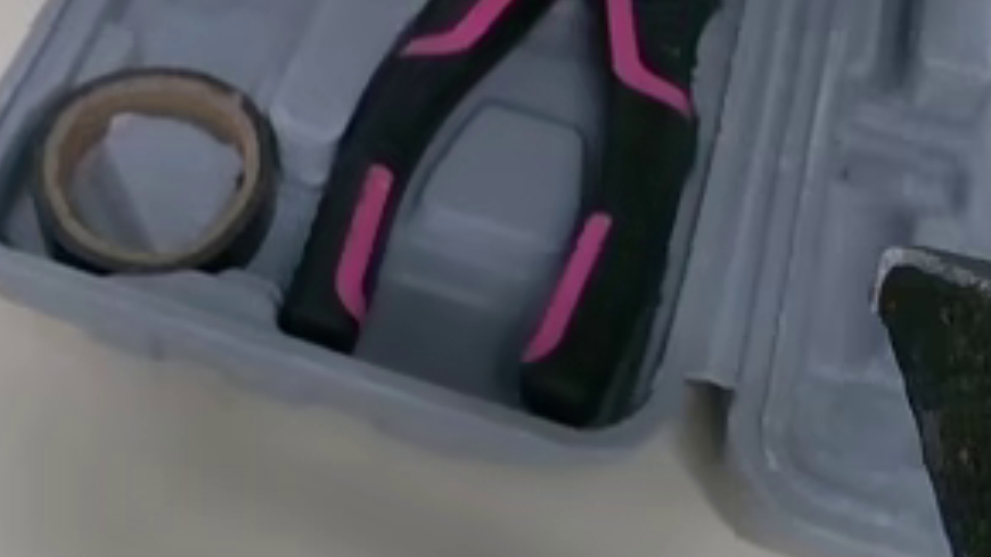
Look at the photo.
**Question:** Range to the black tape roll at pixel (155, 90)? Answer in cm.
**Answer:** 23.8

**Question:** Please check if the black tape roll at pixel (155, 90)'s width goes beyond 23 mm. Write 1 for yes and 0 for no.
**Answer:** 1

